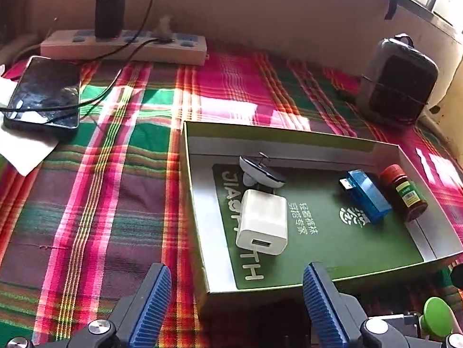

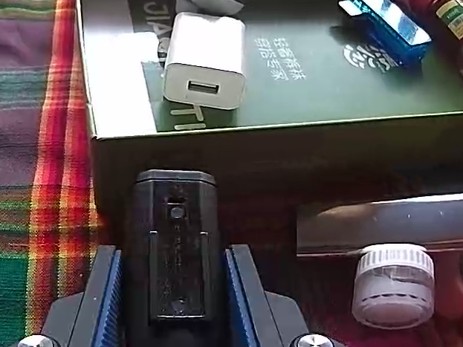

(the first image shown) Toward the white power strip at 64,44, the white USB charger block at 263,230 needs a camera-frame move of 26.5 cm left, 23.9 cm up and 14.2 cm forward.
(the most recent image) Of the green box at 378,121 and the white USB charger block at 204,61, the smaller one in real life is the white USB charger block.
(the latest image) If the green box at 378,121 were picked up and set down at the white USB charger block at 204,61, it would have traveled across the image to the left.
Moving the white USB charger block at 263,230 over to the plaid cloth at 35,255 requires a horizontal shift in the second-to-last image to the left.
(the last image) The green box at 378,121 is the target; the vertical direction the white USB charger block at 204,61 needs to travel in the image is down.
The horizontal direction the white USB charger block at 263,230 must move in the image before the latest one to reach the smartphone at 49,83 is left.
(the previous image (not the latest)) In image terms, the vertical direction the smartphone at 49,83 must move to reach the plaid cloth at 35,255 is down.
